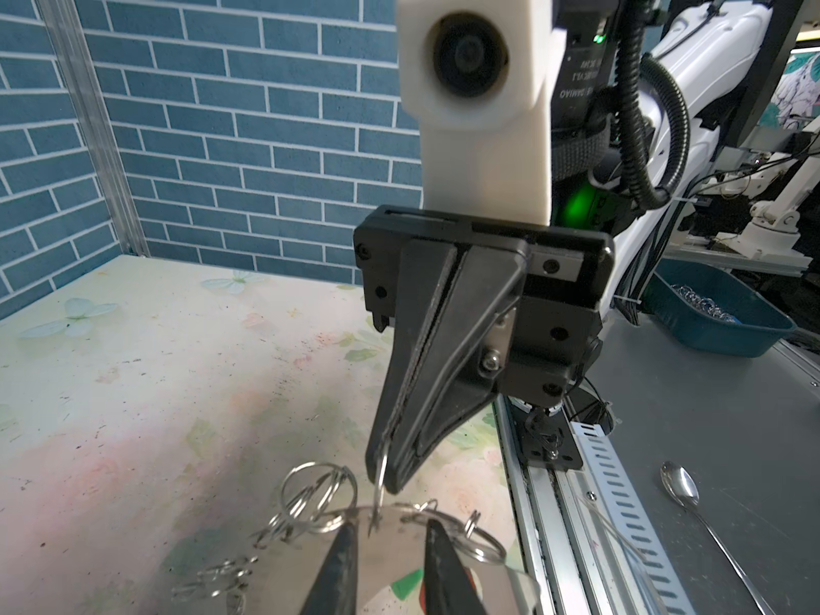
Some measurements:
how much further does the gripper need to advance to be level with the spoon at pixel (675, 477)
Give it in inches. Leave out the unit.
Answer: 8.1
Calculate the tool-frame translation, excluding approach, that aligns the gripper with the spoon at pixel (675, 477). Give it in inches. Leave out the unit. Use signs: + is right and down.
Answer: (12.5, 8.1)
